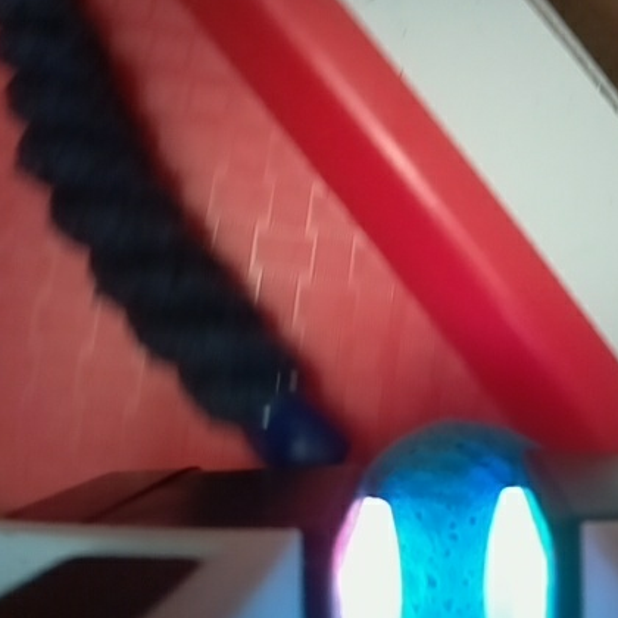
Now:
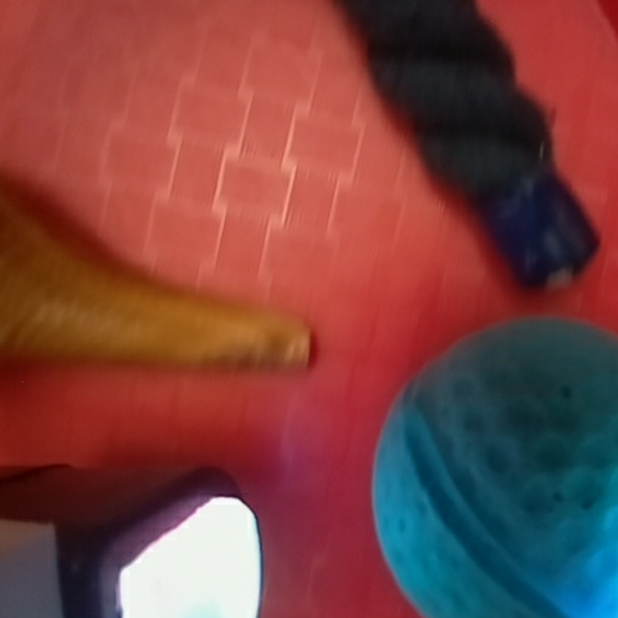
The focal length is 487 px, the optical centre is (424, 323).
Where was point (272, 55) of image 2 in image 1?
[67, 305]
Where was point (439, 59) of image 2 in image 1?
[185, 315]
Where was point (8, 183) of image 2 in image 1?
out of view
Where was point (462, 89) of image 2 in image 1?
[206, 339]
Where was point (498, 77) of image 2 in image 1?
[238, 323]
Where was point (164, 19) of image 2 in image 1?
out of view
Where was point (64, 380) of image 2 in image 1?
out of view
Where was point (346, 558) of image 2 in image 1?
out of view
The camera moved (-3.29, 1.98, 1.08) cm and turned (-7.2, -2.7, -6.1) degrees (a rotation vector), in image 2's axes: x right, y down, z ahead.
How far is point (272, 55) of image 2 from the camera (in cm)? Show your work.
Match in image 1: (67, 305)
Lens distortion: too large to triangulate
Depth: about 6.8 cm
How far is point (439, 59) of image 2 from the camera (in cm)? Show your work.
Match in image 1: (185, 315)
Lens distortion: small
Corrected for the turn = (185, 315) rotated by (7.2, 2.7, 6.1) degrees = (215, 230)
Disparity in x = 215 - 439 = -224 px
Pixels from centre = 215 - 424 = -209 px
Depth = (focal length * move right - pixels from centre * move ahead) / disparity = (487 * (-3.29) - (-209) * 1.08) / (-224) = (-1602.23 - (-225.72)) / (-224) = -1376.51 / (-224) = 6.1 cm
